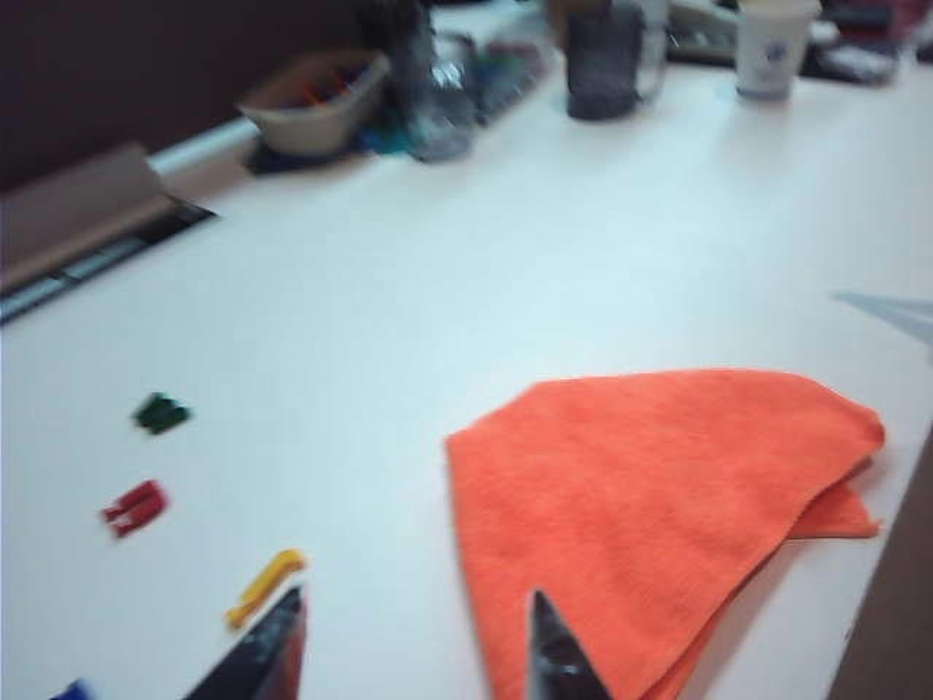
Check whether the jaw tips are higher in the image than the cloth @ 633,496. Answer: no
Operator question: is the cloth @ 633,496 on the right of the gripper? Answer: yes
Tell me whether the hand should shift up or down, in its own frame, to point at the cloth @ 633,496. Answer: down
